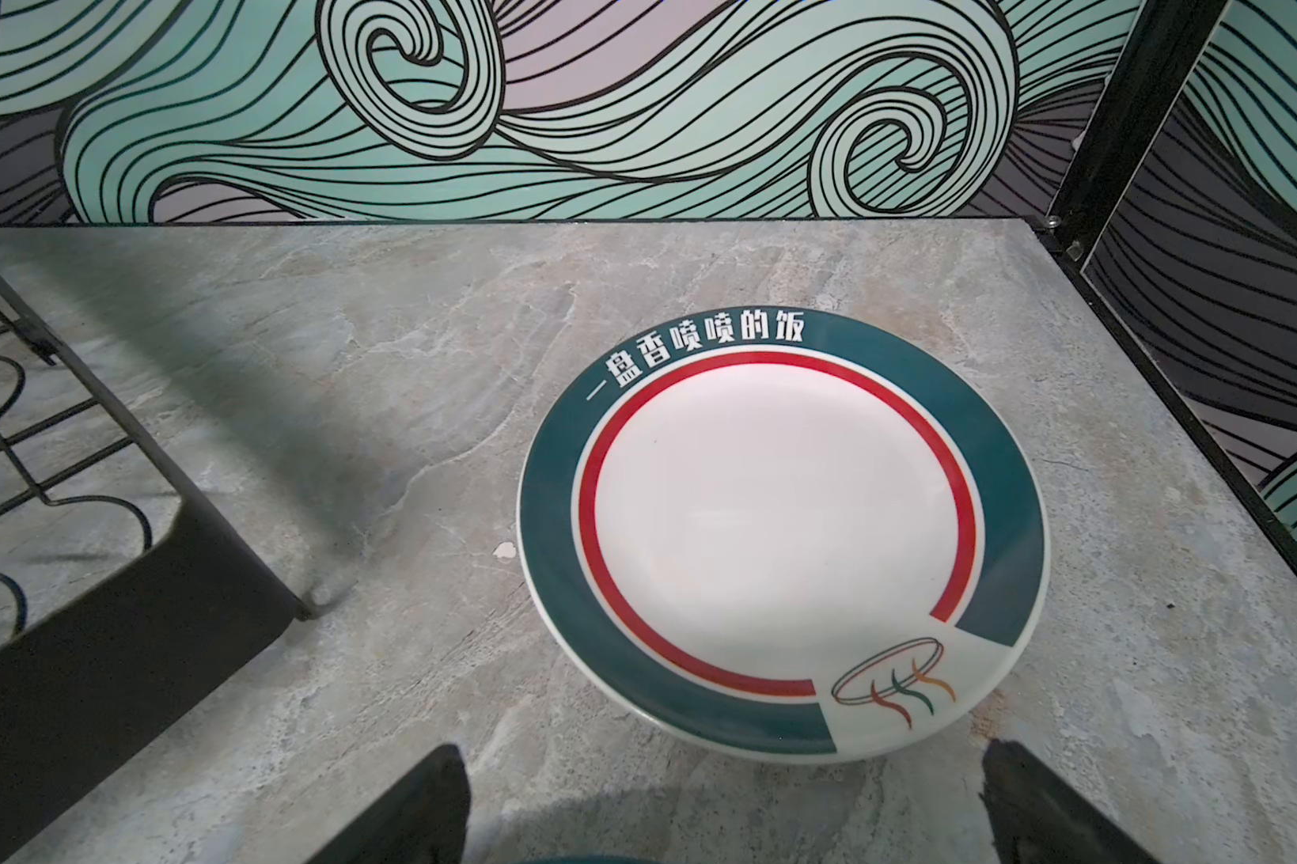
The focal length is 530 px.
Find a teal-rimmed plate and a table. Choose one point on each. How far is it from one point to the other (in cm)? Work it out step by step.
Teal-rimmed plate: pixel (781, 527), depth ≈ 21.5 cm
Table: pixel (354, 370), depth ≈ 27.6 cm
Gap in the image plane ≈ 22.6 cm
Depth gap = 27.6 - 21.5 = 6.1 cm
Distance = √(gap in the image plane² + depth gap²) = √(22.6² + 6.1²) = 23.4 cm
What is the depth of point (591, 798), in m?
0.162
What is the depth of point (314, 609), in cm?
19.6
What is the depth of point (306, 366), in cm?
27.7
